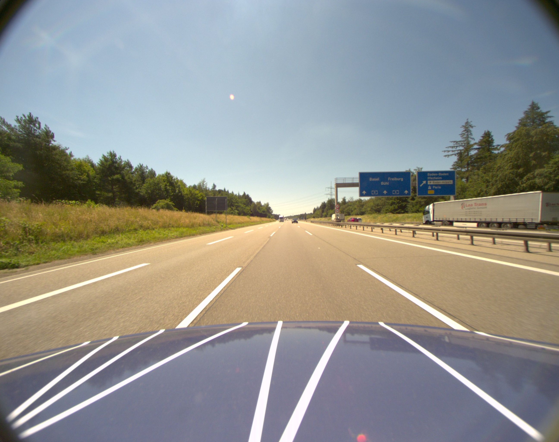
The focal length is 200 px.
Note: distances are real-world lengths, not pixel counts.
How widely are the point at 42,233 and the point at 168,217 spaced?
12.2 meters

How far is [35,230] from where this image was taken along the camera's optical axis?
9.65 meters

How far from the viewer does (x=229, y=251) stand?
10.5m

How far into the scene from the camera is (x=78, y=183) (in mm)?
28883

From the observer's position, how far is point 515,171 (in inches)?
1472

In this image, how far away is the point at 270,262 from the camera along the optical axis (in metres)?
7.50

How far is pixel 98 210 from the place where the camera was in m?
14.6

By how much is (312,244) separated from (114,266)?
31.2 feet

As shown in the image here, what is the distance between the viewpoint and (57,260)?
8.94 metres

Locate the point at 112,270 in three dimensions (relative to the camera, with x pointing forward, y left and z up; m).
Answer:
(7.35, 6.28, -1.75)

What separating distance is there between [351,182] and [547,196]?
22402mm

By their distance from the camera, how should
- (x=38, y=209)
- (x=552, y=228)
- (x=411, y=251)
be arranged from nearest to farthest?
(x=411, y=251)
(x=38, y=209)
(x=552, y=228)

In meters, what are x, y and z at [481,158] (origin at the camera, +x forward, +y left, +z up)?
(62.42, -63.79, 20.40)

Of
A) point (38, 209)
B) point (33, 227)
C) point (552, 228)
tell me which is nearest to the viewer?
point (33, 227)

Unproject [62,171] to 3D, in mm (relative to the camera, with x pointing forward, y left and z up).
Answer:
(26647, 29606, 7054)

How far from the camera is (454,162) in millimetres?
78797

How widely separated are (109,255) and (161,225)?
9371 mm

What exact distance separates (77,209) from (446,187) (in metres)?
49.0

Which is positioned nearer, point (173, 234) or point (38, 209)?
point (38, 209)

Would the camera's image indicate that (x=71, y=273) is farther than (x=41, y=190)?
No

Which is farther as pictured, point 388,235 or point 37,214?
point 388,235

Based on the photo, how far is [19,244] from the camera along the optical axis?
29.0 feet

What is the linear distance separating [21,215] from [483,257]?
21039 mm
